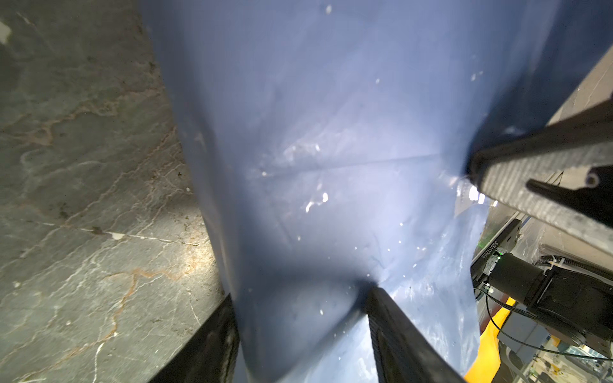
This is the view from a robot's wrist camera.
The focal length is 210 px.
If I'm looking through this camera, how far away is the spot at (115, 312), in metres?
0.112 m
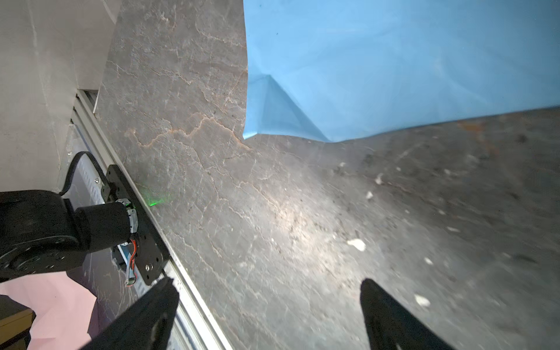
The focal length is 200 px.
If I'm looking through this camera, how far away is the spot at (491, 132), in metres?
0.120 m
